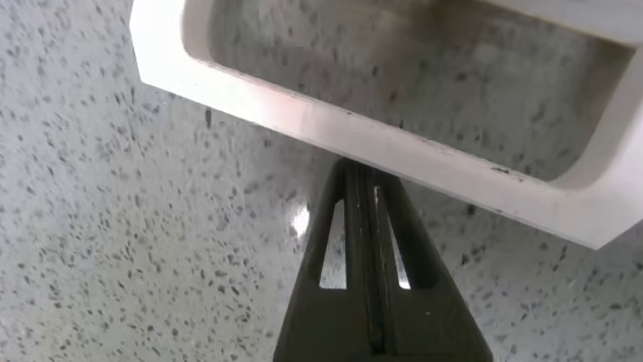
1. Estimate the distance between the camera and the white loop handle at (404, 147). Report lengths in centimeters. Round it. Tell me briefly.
10 cm.
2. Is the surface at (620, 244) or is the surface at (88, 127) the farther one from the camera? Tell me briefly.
The surface at (88, 127).
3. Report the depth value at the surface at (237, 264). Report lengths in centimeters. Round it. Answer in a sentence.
I'd say 16 cm.
